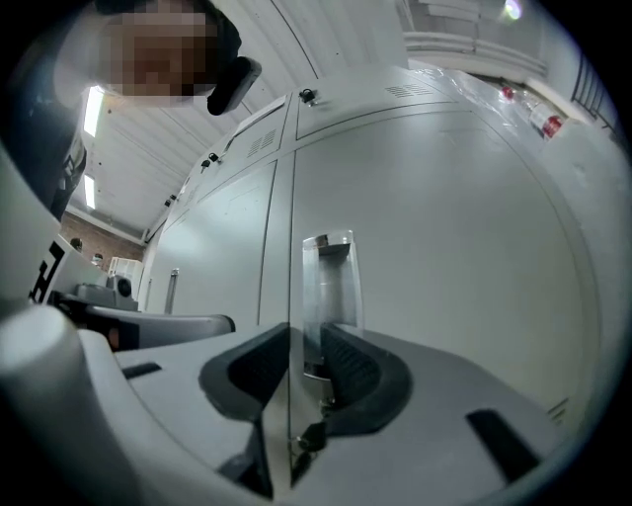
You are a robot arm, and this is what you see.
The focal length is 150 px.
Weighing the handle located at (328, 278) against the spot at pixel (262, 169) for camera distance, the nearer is the handle located at (328, 278).
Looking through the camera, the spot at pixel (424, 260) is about 0.081 meters away.
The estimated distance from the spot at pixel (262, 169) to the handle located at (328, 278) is 0.193 meters.
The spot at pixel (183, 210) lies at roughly 0.356 meters from the camera.
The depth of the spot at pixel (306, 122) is 0.211 meters.
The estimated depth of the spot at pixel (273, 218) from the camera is 0.153 meters.
